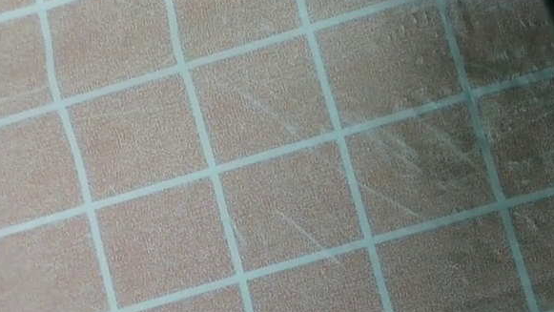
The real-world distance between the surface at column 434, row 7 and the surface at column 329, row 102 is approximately 2.0 in.
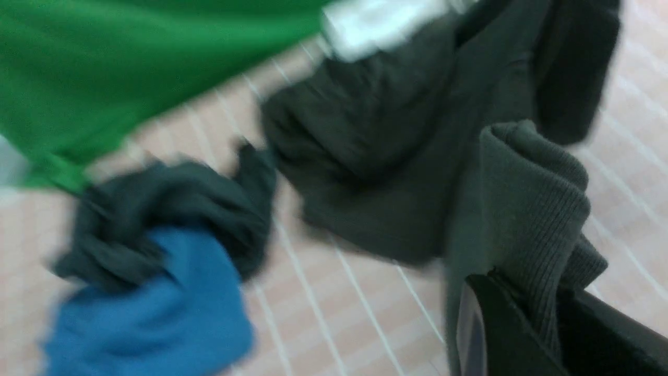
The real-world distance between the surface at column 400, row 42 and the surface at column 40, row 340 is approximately 22.1 in.
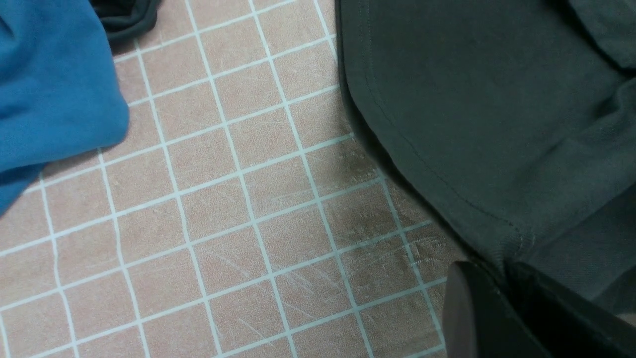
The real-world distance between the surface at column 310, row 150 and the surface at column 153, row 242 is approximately 5.1 in.
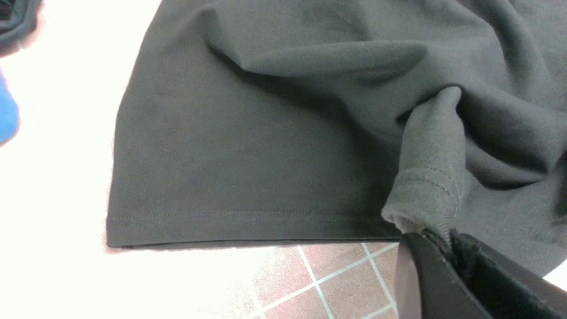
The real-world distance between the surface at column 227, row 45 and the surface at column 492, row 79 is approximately 8.3 in.
